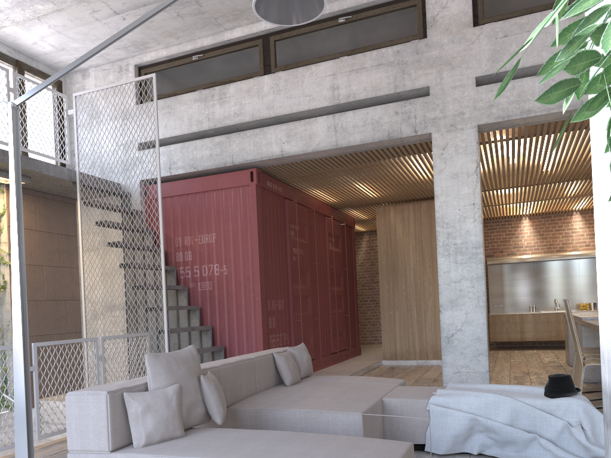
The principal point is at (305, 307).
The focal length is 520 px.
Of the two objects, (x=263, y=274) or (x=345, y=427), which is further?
(x=263, y=274)

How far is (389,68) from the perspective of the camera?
644cm

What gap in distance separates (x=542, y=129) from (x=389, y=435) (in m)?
4.50

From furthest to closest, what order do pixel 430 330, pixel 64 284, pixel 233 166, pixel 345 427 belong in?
pixel 430 330
pixel 64 284
pixel 233 166
pixel 345 427

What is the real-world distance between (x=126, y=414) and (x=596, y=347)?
19.6 ft

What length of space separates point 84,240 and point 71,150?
4.77ft

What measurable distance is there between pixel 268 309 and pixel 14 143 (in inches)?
172

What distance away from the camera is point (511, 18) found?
19.7 ft

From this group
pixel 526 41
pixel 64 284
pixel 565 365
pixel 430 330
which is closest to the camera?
pixel 526 41

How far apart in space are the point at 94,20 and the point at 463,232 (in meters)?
5.51

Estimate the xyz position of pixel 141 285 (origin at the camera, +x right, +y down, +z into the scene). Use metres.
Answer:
(-2.12, -0.29, 6.77)

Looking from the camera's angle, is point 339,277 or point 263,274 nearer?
point 263,274

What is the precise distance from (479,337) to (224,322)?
138 inches

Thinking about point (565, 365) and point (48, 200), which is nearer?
point (48, 200)

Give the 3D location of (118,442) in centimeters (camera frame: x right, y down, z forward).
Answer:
(-110, 79, 309)

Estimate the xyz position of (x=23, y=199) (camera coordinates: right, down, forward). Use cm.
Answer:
(-395, -152, 733)

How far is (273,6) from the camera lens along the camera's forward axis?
3.14m

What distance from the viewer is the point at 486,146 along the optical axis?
23.3 feet

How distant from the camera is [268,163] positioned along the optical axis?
7253 mm

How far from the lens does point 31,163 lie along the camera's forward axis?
6514 millimetres

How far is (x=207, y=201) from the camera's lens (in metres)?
7.57

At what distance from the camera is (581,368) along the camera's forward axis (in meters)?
5.33

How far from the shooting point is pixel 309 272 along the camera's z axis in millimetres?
9011
